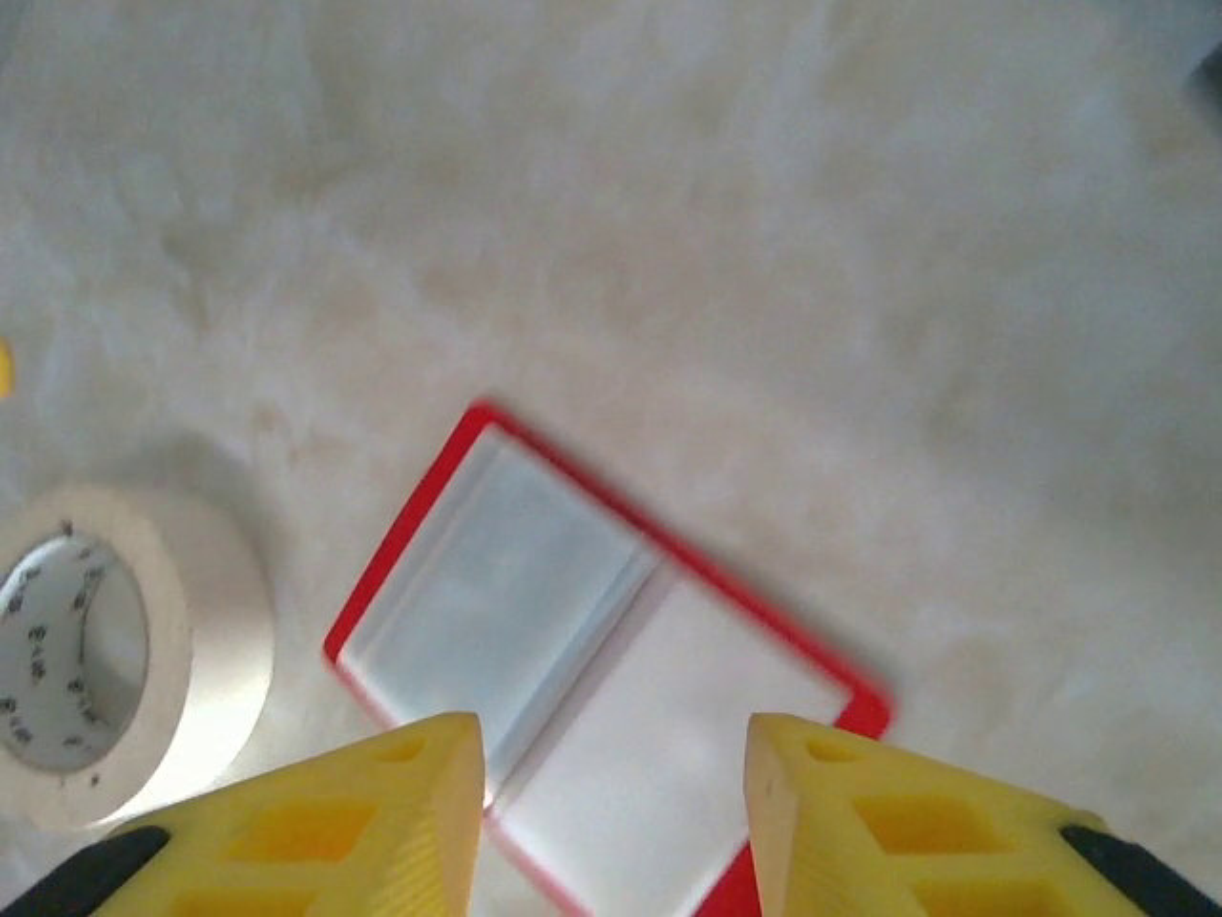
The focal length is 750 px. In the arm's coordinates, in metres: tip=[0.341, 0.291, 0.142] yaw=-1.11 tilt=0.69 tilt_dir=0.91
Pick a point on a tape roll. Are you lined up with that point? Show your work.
Tape roll: at (96, 660)
Spot straight below the gripper: (762, 662)
Gap right in the picture ≈ -0.258 m
Gap up in the picture ≈ -0.008 m
Picture right, in the arm's axes = (cos(yaw), sin(yaw)) = (cos(-1.11), sin(-1.11)) = (0.445, -0.896)
Picture up, in the arm's axes = (-sin(yaw), cos(yaw)) = (0.896, 0.445)
Move = gap right × picture right + gap up × picture up = -0.258 × (0.445, -0.896) + (-0.008) × (0.896, 0.445) = (-0.122, 0.228) m
New position = tip + move = (0.341, 0.291) + (-0.122, 0.228) = (0.219, 0.519) m
Distance to move = √((-0.122)² + 0.228²) = 0.259 m
Lined up (within 0.02 m)? 0.259 ≥ 0.02, so no
